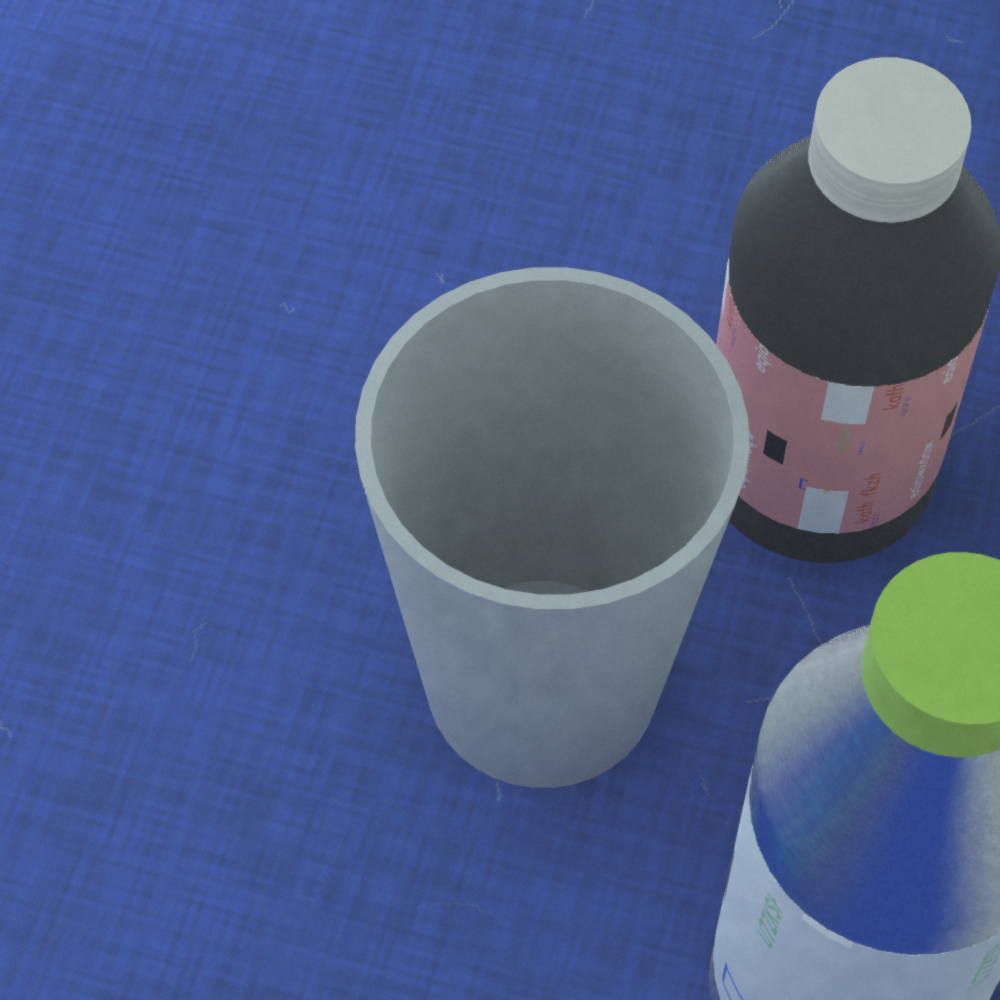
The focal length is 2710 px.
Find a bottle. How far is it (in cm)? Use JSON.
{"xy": [857, 312], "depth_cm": 54.0}
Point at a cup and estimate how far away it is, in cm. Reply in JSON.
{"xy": [549, 495], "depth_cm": 59.0}
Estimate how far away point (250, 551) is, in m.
0.63
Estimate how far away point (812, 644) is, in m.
0.62
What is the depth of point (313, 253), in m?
0.67
